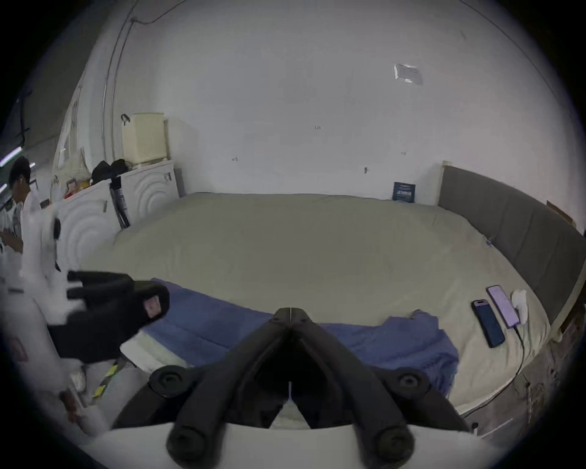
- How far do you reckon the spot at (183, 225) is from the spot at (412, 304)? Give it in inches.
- Just about 36.2 inches.
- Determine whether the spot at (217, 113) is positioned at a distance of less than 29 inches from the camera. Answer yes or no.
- No
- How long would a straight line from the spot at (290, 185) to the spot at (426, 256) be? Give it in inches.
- Somewhere around 39.4 inches.
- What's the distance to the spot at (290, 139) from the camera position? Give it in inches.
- Close to 42.8 inches.
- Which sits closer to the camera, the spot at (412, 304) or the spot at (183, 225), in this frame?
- The spot at (412, 304) is closer to the camera.
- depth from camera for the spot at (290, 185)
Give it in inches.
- 48.6 inches.
